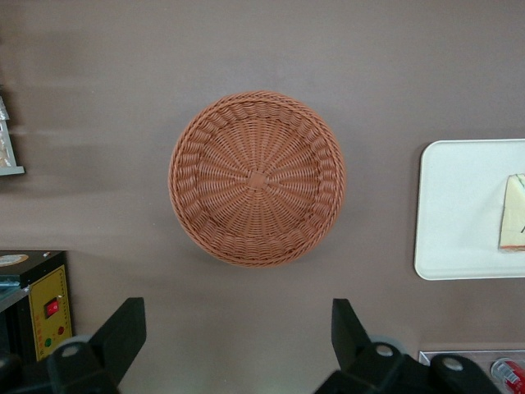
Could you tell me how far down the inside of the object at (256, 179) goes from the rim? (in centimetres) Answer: Around 4.6 cm
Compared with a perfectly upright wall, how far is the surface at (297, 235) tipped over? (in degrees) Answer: Around 42 deg
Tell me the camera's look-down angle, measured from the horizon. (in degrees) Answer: Around 81 deg
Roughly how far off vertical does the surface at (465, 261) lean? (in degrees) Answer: Around 89 deg
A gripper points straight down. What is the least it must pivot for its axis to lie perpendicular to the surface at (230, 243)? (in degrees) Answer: Around 52 deg
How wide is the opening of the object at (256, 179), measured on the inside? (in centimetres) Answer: Around 27.4 cm
